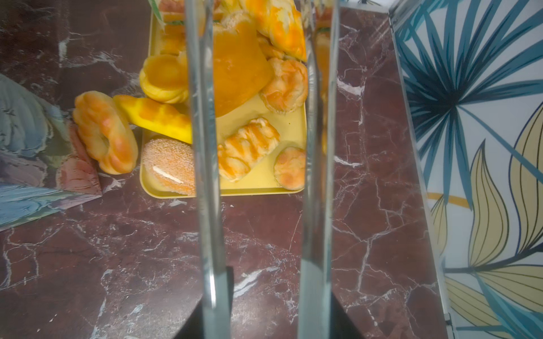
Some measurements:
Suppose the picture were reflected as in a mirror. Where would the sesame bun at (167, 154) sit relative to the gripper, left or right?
right
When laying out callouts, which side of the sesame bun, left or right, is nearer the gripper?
right
